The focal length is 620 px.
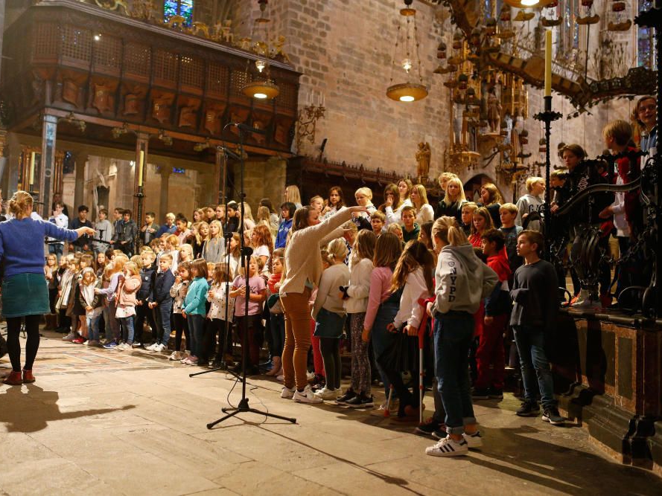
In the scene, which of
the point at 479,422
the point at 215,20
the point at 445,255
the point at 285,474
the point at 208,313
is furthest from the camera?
the point at 215,20

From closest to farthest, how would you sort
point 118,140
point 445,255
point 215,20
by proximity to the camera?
1. point 445,255
2. point 118,140
3. point 215,20

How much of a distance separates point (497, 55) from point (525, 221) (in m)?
5.64

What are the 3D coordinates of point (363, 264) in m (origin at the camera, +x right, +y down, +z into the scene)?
(0.27, 0.14, 5.24)

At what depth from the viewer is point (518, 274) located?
15.8 ft

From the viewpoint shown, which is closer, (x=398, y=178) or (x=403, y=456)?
(x=403, y=456)

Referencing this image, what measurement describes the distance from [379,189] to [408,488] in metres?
14.9

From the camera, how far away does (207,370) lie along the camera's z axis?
654 cm

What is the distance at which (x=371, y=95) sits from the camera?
18176mm

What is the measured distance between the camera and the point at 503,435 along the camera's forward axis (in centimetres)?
420

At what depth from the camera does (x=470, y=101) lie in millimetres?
14185

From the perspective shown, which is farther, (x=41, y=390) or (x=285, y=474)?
(x=41, y=390)

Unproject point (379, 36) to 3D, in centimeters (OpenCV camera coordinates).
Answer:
(144, -634, 1851)

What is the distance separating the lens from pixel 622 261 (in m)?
4.01

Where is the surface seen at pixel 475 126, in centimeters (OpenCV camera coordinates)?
(391, -331, 1687)

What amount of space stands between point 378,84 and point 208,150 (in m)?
5.66

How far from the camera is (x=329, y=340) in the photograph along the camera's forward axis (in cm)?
530

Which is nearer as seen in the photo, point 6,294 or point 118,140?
point 6,294

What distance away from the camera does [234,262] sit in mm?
7952

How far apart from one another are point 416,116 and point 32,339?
15.9 metres

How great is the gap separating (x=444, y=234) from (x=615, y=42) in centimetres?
2424

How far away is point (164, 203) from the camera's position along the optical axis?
61.3 ft

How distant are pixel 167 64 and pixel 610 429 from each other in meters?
12.8
